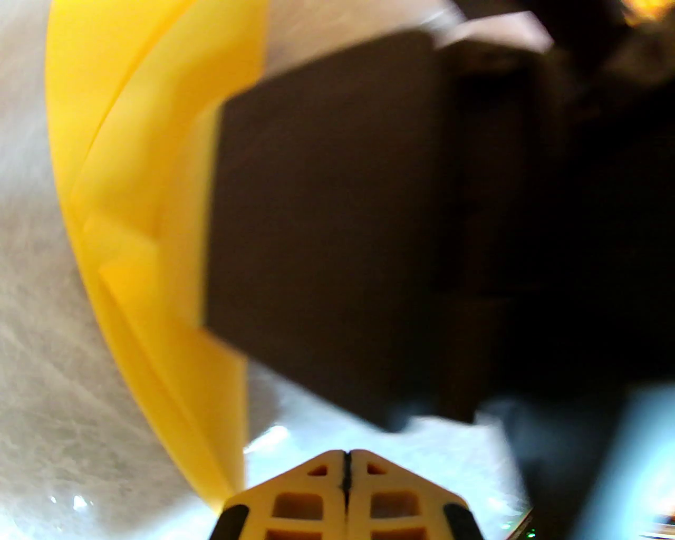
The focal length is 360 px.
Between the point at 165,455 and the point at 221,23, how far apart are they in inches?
5.19

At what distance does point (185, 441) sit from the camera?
8.6 cm

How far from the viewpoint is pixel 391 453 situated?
135 mm

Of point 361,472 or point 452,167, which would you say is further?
point 361,472

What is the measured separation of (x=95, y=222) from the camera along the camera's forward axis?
0.231 ft

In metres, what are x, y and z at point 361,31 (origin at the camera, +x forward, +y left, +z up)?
(0.117, -0.010, 0.104)

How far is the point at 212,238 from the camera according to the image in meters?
0.049

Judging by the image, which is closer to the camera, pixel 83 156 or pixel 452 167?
pixel 452 167

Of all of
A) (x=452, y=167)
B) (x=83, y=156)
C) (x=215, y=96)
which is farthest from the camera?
(x=215, y=96)

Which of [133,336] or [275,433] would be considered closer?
[133,336]

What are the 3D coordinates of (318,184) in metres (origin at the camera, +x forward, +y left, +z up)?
(0.044, 0.002, 0.013)

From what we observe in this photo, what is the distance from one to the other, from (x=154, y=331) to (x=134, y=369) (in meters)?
0.012

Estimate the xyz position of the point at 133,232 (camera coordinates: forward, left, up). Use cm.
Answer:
(7.7, 5.0, 1.3)

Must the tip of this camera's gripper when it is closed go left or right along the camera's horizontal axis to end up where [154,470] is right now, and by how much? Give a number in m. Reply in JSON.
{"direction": "left", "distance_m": 0.047}

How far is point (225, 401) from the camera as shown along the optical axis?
0.094 meters

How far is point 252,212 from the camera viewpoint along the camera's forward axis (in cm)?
4.7

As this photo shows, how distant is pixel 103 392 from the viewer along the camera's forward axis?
72 mm

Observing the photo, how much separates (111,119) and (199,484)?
106mm

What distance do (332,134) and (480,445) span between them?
201mm

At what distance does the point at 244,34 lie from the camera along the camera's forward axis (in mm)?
89

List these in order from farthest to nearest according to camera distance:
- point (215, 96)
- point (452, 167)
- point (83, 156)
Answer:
1. point (215, 96)
2. point (83, 156)
3. point (452, 167)

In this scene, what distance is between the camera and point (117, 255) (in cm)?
7.5

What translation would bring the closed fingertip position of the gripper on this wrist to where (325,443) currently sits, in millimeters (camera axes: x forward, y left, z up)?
(24, -1, -10)

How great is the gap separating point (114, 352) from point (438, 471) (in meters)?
0.160

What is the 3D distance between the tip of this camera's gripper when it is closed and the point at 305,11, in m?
0.148

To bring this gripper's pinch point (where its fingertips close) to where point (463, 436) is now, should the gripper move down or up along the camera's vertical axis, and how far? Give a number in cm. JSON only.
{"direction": "down", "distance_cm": 3.7}
